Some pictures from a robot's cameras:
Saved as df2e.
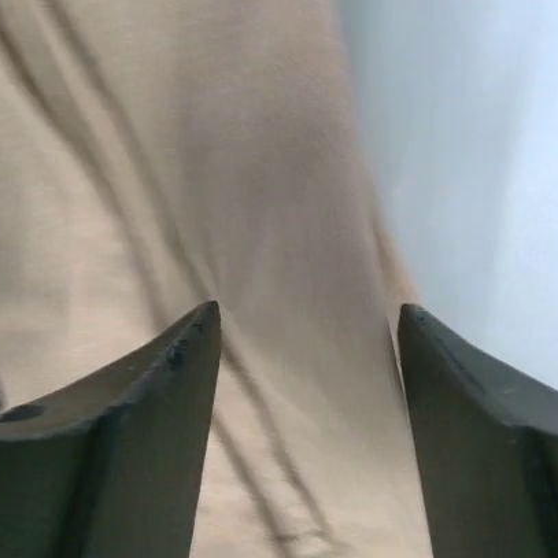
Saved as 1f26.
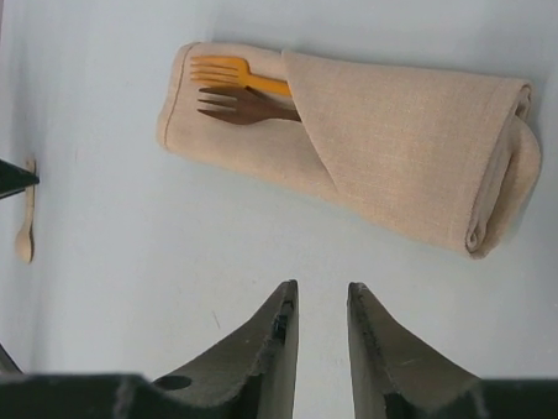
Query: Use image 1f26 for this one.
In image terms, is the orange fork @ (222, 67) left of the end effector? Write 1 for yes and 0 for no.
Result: 1
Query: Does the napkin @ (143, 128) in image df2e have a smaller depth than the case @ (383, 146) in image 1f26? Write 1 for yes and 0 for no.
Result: 1
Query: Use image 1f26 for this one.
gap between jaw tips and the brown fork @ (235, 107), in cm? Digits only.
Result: 21
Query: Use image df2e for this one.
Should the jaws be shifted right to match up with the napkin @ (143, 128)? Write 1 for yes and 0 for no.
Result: 0
